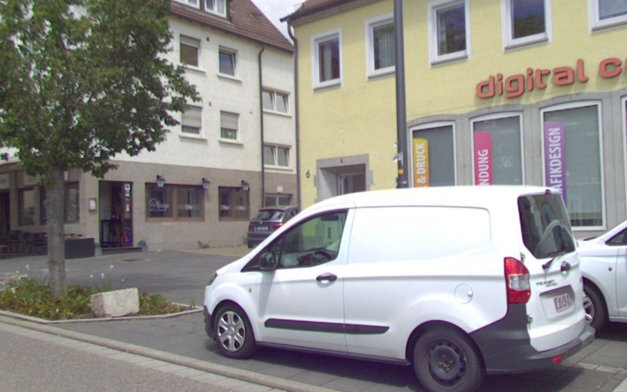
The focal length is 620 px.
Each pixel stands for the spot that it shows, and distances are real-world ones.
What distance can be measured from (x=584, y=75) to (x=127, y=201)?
1533 cm

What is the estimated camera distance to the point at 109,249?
902 inches

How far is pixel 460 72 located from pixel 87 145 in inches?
368

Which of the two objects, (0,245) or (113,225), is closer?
(113,225)

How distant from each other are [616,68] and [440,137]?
14.9 feet

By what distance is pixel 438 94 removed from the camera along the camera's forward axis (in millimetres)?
16093

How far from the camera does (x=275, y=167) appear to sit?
2808cm

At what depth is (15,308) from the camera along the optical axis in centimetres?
1011

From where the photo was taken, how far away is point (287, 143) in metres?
28.6

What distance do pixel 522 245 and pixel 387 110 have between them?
1272 centimetres

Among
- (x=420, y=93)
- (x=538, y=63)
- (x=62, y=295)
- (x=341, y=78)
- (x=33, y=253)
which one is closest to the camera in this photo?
(x=62, y=295)

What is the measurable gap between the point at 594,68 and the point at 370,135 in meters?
6.15

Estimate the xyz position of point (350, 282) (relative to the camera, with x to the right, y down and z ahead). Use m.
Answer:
(0.33, 0.74, 5.47)

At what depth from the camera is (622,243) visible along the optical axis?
21.6ft

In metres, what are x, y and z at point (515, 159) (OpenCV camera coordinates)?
(4.84, -0.85, 14.78)

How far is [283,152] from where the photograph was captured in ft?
95.1

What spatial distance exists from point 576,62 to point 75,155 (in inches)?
419

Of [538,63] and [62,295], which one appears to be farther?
[538,63]

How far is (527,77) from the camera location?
1453cm

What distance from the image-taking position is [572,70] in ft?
45.3

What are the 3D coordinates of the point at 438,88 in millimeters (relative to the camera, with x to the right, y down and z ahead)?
(3256, -2694, 16087)

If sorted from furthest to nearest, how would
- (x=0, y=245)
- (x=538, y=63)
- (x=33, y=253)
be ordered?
(x=0, y=245), (x=33, y=253), (x=538, y=63)

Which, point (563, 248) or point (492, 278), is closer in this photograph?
point (492, 278)
